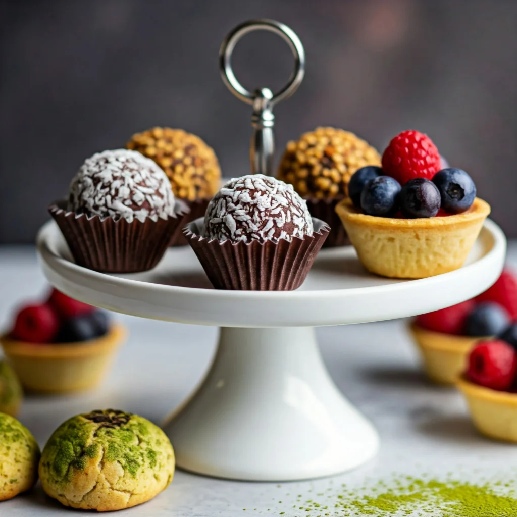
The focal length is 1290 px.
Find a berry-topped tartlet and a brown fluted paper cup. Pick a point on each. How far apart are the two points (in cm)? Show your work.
Berry-topped tartlet: at (412, 211), depth ≈ 41.0 cm
Brown fluted paper cup: at (257, 260), depth ≈ 39.5 cm
Offset across the image ≈ 5.2 cm
Depth offset = 41.0 - 39.5 = 1.5 cm
Straight-line distance = √(offset across the image² + depth offset²) = √(5.2² + 1.5²) = 5.4 cm
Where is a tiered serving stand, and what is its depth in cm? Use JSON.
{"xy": [268, 330], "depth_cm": 44.7}
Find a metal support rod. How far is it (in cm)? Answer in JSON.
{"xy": [262, 94], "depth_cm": 45.1}
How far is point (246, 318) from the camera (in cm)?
38.3
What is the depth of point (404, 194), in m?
0.410
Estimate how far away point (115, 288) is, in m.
0.398
